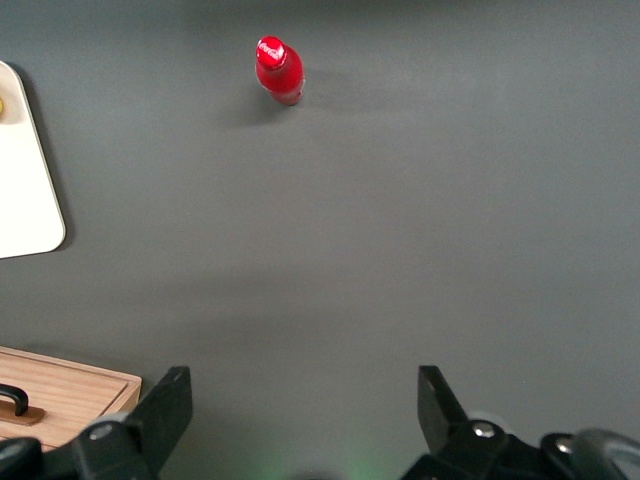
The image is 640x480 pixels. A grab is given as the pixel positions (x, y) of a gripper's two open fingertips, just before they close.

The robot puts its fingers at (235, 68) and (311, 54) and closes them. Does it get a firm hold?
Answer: Yes

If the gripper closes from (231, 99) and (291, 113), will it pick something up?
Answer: No

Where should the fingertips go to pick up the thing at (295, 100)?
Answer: [[276, 99], [280, 21]]

